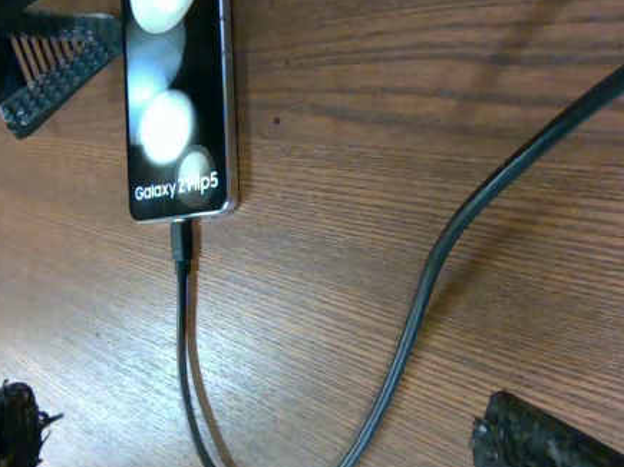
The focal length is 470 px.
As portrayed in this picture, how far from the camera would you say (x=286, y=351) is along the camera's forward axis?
18.8cm

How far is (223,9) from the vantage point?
0.197 metres

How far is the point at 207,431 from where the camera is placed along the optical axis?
0.213 metres

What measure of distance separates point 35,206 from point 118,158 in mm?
104

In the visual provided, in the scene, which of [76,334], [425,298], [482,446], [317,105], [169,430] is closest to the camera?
[482,446]

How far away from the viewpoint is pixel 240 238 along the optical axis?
201 millimetres

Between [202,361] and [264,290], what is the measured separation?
5.2cm

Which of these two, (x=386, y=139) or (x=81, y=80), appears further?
(x=81, y=80)

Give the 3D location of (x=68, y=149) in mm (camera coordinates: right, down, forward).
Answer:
(-154, -53, 280)

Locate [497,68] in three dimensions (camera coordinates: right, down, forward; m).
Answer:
(0.055, -0.049, 0.145)

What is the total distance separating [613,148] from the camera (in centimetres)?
13.0

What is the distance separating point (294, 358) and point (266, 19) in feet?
0.457

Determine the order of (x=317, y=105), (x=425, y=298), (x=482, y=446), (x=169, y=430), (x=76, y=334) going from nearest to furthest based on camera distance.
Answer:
1. (x=482, y=446)
2. (x=425, y=298)
3. (x=317, y=105)
4. (x=169, y=430)
5. (x=76, y=334)

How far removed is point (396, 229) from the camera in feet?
0.532

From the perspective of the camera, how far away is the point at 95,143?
0.262 m

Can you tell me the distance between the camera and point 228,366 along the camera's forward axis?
0.205 metres

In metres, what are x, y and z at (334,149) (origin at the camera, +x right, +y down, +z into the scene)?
(0.008, -0.031, 0.175)

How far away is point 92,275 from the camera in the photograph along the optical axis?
0.266 metres

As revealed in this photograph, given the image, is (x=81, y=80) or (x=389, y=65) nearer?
(x=389, y=65)

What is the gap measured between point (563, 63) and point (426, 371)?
0.100 meters

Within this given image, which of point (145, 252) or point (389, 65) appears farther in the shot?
point (145, 252)

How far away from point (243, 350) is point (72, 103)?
0.193 meters

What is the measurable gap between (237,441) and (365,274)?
100 mm
